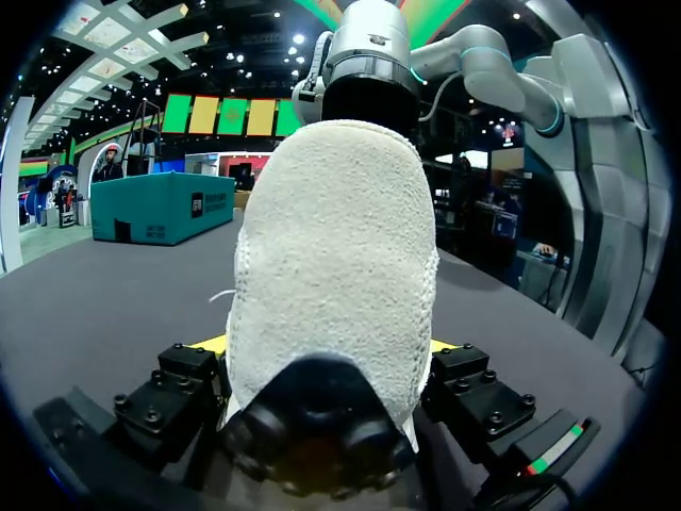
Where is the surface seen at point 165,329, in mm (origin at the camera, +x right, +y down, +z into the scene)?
(-136, 61, 139)

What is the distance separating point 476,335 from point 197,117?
574.8cm

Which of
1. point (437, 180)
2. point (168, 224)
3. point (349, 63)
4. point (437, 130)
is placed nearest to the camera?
point (349, 63)

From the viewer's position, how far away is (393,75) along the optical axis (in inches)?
4.19

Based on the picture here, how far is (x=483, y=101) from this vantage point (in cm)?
31.5

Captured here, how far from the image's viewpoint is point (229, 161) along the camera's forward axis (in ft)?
14.018

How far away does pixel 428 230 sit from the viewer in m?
0.067

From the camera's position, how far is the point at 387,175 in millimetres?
65

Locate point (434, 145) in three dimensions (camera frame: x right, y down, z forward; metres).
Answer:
(1.227, -1.318, 2.287)

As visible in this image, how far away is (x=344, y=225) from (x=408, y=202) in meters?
0.022

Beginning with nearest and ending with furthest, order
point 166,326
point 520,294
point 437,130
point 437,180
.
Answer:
point 166,326 → point 520,294 → point 437,130 → point 437,180

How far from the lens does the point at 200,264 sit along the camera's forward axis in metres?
0.288

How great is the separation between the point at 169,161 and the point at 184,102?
4.637 feet

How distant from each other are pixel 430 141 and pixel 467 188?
77.3 cm

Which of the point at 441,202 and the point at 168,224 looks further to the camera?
the point at 441,202

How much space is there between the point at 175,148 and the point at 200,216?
5233mm

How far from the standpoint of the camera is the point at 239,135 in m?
4.191

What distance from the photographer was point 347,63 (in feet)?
0.372

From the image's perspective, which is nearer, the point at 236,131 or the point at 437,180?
the point at 437,180

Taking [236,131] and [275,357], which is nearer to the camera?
[275,357]

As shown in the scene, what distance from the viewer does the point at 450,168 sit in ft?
7.735

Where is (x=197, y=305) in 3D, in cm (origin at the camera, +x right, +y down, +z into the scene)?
(-13.0, 4.8, 18.5)

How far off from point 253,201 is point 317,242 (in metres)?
0.025
